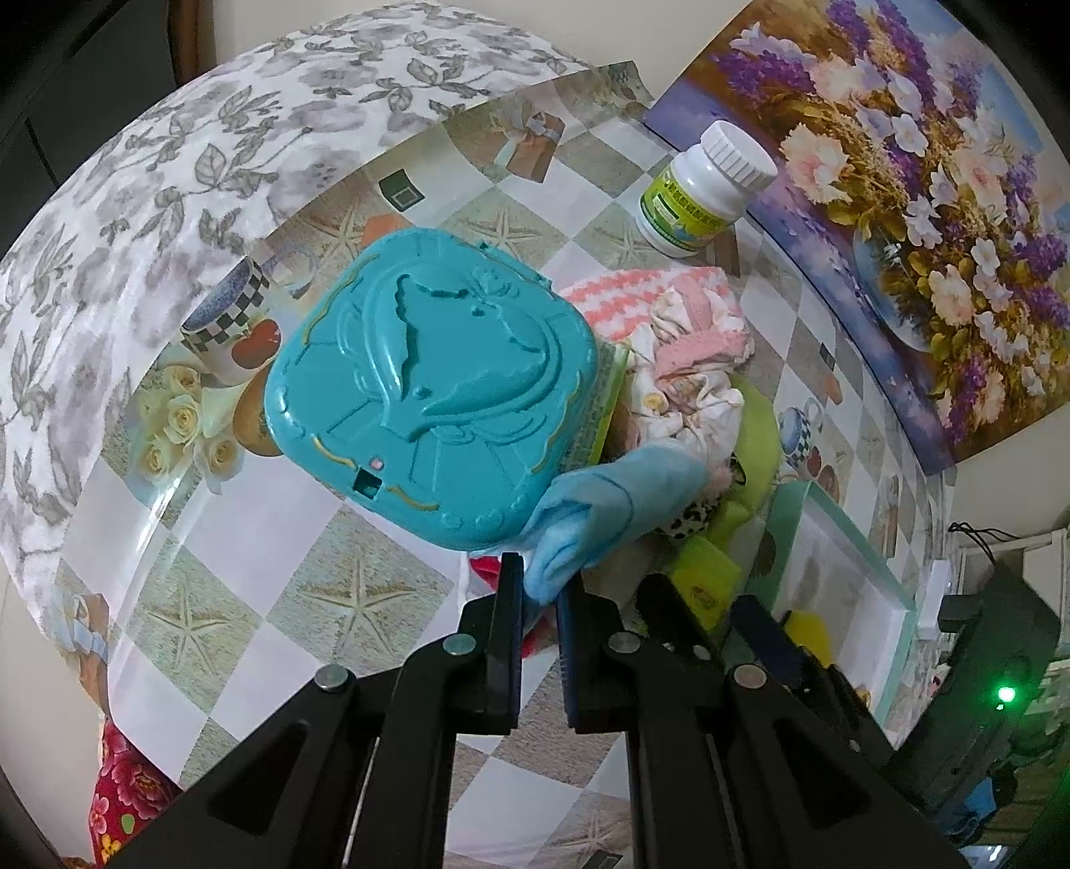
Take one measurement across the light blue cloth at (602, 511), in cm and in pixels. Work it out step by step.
True size: about 2.4 cm
Endpoints: (575, 470), (624, 543)
Size in the image = sqrt((624 - 575)^2 + (543 - 470)^2) = 88 px
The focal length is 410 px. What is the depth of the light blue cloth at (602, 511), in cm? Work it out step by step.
Depth = focal length * true size / size in the image = 410 * 2.4 / 88 = 11.2 cm
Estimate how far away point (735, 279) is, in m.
0.282
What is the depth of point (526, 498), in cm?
10.2
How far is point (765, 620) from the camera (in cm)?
16.7
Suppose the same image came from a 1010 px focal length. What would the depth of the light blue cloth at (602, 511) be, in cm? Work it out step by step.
Depth = focal length * true size / size in the image = 1010 * 2.4 / 88 = 27.5 cm
